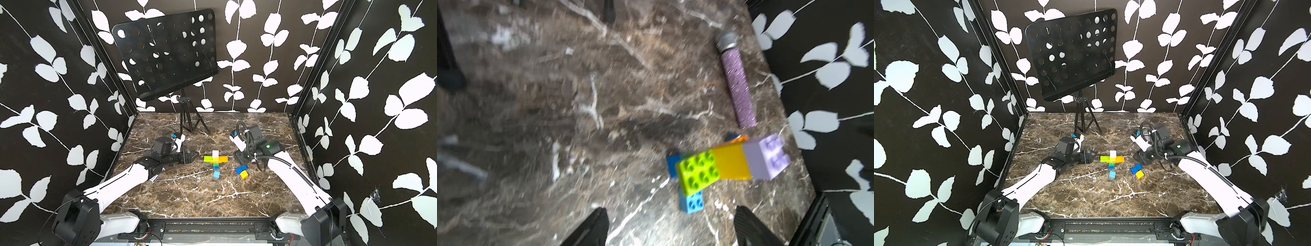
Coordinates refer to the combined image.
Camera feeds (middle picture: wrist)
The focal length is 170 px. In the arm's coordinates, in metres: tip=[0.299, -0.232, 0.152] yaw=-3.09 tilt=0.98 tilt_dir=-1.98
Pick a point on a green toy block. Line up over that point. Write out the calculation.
Green toy block: at (715, 166)
Spot straight below the gripper: (605, 200)
Gap right in the image ≈ 0.088 m
Gap up in the image ≈ 0.034 m
Image right, in the arm's axes = (cos(yaw), sin(yaw)) = (cos(-3.09), sin(-3.09)) = (-0.999, -0.052)
Image up, in the arm's axes = (-sin(yaw), cos(yaw)) = (0.052, -0.999)
Move = gap right × image right + gap up × image up = 0.088 × (-0.999, -0.052) + 0.034 × (0.052, -0.999) = (-0.086, -0.039) m
Target = tip + move = (0.299, -0.232) + (-0.086, -0.039) = (0.213, -0.271) m
Length of the move = √((-0.086)² + (-0.039)²) = 0.094 m
Lined up before the move (within 0.02 m)? 0.094 ≥ 0.02, so no
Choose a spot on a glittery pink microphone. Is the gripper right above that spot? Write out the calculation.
Glittery pink microphone: at (737, 84)
Spot straight below the gripper: (605, 200)
Gap right in the image ≈ 0.266 m
Gap up in the image ≈ 0.230 m
Image right, in the arm's axes = (cos(yaw), sin(yaw)) = (cos(-3.09), sin(-3.09)) = (-0.999, -0.052)
Image up, in the arm's axes = (-sin(yaw), cos(yaw)) = (0.052, -0.999)
Move = gap right × image right + gap up × image up = 0.266 × (-0.999, -0.052) + 0.230 × (0.052, -0.999) = (-0.254, -0.244) m
Target = tip + move = (0.299, -0.232) + (-0.254, -0.244) = (0.045, -0.476) m
Length of the move = √((-0.254)² + (-0.244)²) = 0.352 m
Lined up (within 0.02 m)? 0.352 ≥ 0.02, so no
